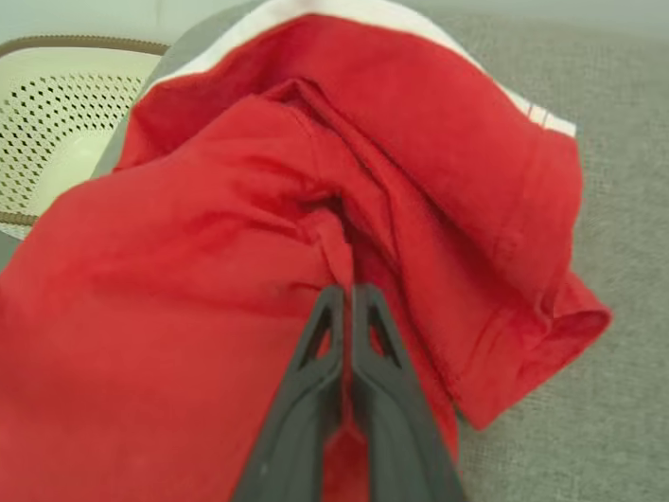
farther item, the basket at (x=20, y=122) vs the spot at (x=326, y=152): the basket at (x=20, y=122)
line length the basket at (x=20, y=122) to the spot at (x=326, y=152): 562 millimetres
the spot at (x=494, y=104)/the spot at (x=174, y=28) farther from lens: the spot at (x=174, y=28)
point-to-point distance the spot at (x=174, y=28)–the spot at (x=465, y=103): 436 millimetres
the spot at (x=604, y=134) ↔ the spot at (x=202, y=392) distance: 180 millimetres
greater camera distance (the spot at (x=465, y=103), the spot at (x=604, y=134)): the spot at (x=604, y=134)
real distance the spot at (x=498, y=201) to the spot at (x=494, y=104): 24 millimetres
